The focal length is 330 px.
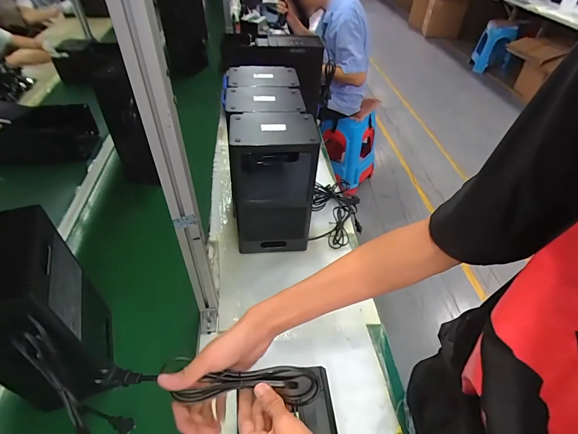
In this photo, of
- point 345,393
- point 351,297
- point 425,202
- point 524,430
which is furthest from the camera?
point 425,202

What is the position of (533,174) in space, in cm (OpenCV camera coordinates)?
(19.1, -3.3, 25.9)

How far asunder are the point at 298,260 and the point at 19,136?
1112 millimetres

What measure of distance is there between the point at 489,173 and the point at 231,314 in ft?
2.19

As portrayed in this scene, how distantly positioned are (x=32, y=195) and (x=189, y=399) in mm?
1246

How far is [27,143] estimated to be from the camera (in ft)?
4.00

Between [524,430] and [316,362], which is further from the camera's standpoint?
[316,362]

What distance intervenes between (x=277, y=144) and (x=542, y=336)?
0.54 metres

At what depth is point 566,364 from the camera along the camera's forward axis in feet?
0.82

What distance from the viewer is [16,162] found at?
4.080 feet

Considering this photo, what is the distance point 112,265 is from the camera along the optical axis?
1063mm

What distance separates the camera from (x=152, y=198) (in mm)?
1074

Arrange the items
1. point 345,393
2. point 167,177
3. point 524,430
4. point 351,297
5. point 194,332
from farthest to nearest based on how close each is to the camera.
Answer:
point 194,332
point 345,393
point 167,177
point 351,297
point 524,430

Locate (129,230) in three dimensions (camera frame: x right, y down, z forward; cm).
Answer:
(-51.6, 4.4, 107.3)

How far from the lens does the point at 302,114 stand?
0.78 meters

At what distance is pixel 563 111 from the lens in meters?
0.23

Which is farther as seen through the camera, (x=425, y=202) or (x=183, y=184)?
(x=425, y=202)

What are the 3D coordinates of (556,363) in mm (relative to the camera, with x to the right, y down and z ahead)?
(206, 113, 256)

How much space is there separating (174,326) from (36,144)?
852 millimetres

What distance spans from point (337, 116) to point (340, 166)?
34.0cm

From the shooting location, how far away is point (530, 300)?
0.28m

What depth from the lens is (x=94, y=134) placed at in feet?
4.39

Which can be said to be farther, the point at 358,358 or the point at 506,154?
the point at 358,358
